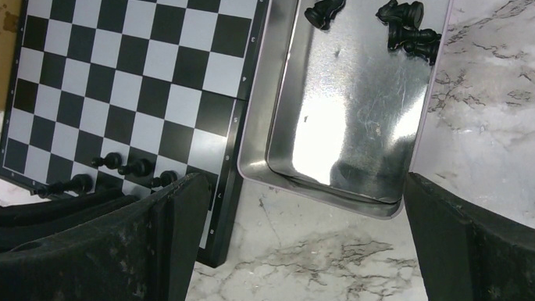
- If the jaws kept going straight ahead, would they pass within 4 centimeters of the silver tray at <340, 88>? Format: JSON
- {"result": false}
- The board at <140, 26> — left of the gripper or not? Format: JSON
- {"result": true}
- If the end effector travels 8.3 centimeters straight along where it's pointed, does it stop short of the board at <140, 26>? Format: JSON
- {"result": true}
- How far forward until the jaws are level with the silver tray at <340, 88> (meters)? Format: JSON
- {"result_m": 0.115}
